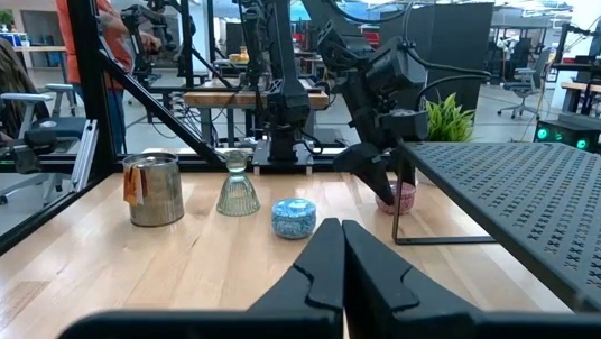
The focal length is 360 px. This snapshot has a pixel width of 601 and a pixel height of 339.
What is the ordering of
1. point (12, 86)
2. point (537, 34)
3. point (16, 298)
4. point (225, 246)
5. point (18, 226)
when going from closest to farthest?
1. point (16, 298)
2. point (225, 246)
3. point (18, 226)
4. point (12, 86)
5. point (537, 34)

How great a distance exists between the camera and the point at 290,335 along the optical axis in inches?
1.34

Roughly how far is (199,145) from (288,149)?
182 millimetres

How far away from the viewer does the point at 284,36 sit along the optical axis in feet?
2.33

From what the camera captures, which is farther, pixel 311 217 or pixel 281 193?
pixel 281 193

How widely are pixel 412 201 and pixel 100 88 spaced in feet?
1.98

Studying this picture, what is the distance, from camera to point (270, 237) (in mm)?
501

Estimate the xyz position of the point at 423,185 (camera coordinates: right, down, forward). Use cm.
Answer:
(23.9, 3.2, 70.0)

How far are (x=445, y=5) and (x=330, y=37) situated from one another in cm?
449.4

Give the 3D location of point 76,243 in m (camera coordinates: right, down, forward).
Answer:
(-0.296, 0.097, 0.484)

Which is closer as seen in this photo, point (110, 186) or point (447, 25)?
point (110, 186)

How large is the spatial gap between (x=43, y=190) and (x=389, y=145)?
1.996 feet

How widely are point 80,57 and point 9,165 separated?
280 millimetres

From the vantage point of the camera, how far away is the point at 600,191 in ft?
1.00

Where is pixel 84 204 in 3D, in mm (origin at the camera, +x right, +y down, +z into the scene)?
(-352, 58, 599)

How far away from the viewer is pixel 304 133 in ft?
2.55

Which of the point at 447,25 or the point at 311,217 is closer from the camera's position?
the point at 311,217

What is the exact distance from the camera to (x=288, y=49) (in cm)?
71.9

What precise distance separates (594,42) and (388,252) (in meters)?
4.56

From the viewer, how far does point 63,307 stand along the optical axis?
0.36 meters

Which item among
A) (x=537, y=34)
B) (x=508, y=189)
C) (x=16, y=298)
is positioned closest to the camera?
(x=508, y=189)

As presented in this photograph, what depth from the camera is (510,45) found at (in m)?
4.32

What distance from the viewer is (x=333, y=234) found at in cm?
9.3
